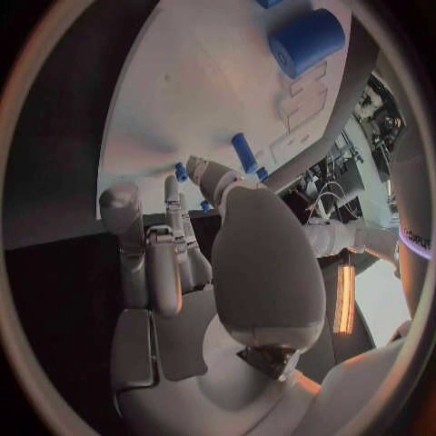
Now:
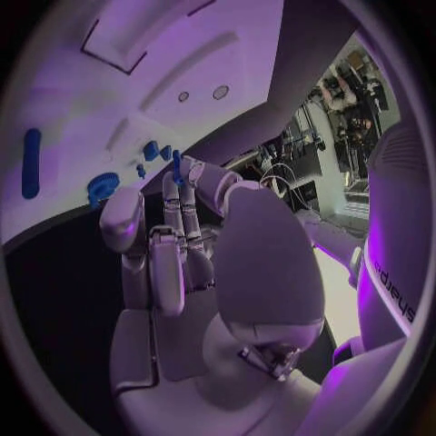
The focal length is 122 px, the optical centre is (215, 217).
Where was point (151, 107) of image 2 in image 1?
[275, 146]
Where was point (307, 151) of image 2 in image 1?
[348, 167]
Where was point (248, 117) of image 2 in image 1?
[309, 149]
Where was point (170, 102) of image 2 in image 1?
[284, 144]
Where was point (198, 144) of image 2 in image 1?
[276, 171]
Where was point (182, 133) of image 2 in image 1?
[276, 163]
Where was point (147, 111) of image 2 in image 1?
[273, 148]
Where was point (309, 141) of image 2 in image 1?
[348, 156]
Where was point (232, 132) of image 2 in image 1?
[297, 161]
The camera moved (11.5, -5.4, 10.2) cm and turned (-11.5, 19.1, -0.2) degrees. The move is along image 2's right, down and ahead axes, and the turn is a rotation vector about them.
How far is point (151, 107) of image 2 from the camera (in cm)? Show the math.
Same point in image 1: (275, 146)
Lens distortion: too large to triangulate
Depth ≈ 10.1 cm
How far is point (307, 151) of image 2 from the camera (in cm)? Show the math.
Same point in image 1: (348, 167)
Lens distortion: too large to triangulate
Depth ≈ 106.5 cm
